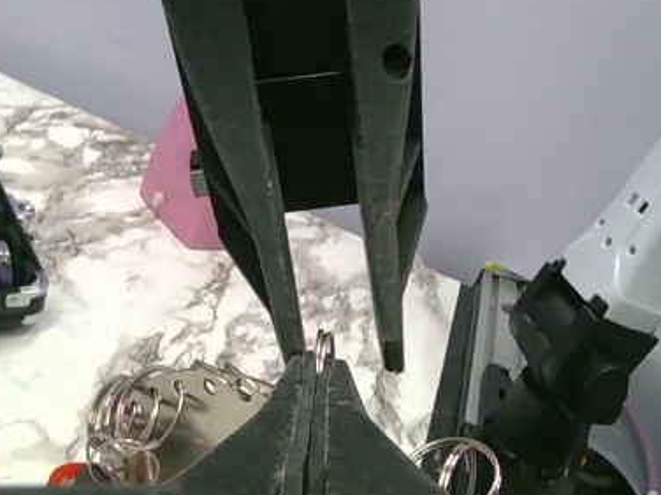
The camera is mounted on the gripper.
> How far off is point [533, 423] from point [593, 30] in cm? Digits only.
39.4
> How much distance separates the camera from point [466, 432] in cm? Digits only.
51.6
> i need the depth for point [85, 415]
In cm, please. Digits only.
40.7
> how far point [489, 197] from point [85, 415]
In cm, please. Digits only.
49.4
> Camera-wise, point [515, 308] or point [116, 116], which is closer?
point [515, 308]
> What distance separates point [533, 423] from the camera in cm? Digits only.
47.8
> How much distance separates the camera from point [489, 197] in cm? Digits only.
75.1
